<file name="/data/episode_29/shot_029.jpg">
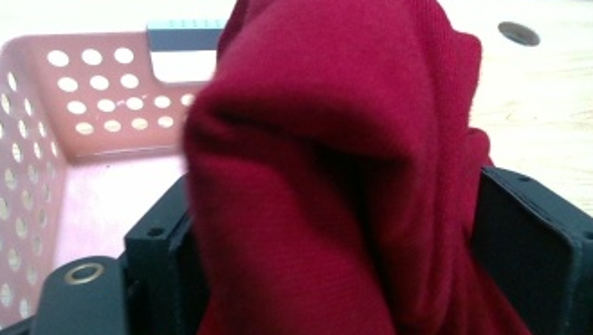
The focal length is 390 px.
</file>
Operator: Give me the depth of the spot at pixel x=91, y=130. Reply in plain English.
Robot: The camera sees the spot at pixel x=91, y=130 at a depth of 238 mm.
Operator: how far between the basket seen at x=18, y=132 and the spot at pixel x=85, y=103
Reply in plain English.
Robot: distance from the basket seen at x=18, y=132 to the spot at pixel x=85, y=103 is roughly 43 mm
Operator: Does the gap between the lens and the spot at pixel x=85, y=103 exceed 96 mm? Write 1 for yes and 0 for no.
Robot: 1
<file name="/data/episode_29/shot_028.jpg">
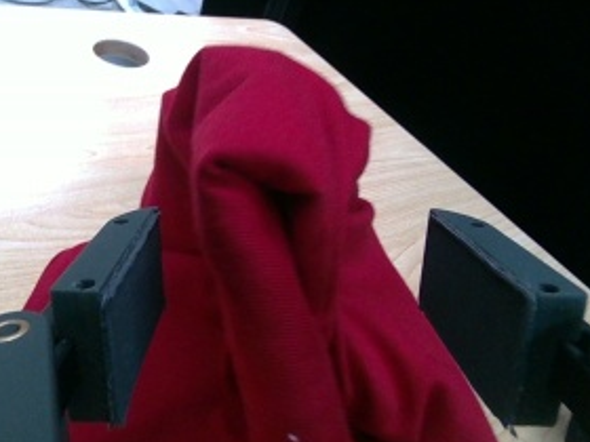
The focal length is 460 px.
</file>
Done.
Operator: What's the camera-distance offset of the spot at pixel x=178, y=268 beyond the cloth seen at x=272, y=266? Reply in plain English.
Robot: Along the optical axis, the spot at pixel x=178, y=268 lies beyond the cloth seen at x=272, y=266 by 75 mm.
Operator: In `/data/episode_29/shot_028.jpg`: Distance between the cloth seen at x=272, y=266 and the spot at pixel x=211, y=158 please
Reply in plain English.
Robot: The straight-line distance between the cloth seen at x=272, y=266 and the spot at pixel x=211, y=158 is 23 mm.
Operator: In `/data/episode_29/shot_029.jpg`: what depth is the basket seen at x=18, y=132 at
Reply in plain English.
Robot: Seen from the camera, the basket seen at x=18, y=132 lies at a depth of 187 mm.
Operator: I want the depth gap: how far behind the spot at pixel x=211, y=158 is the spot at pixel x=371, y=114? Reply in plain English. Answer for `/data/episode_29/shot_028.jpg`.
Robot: Along the optical axis, the spot at pixel x=371, y=114 is offset behind the spot at pixel x=211, y=158 by 408 mm.
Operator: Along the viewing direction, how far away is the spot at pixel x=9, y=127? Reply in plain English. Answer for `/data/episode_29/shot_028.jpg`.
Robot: The spot at pixel x=9, y=127 sits 285 mm from the camera.
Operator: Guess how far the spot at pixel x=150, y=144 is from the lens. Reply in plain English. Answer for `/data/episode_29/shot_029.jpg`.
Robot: The spot at pixel x=150, y=144 appears at a camera distance of 256 mm.
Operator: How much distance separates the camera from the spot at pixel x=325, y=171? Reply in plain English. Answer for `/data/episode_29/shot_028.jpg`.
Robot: The estimated depth of the spot at pixel x=325, y=171 from the camera is 94 mm.
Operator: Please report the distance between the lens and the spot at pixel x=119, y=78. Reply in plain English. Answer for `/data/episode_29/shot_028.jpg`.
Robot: Looking through the camera, the spot at pixel x=119, y=78 is about 369 mm away.
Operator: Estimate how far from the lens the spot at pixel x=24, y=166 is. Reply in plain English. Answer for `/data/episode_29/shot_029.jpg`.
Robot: The spot at pixel x=24, y=166 lies at roughly 187 mm from the camera.
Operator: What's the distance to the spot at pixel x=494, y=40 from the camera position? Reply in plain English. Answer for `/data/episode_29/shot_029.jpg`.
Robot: The spot at pixel x=494, y=40 has a depth from the camera of 410 mm.
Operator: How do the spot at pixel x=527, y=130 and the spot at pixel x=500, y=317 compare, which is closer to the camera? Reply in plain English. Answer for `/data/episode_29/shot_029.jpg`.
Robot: Of the two, the spot at pixel x=527, y=130 and the spot at pixel x=500, y=317, the one nearest the camera is the spot at pixel x=500, y=317.
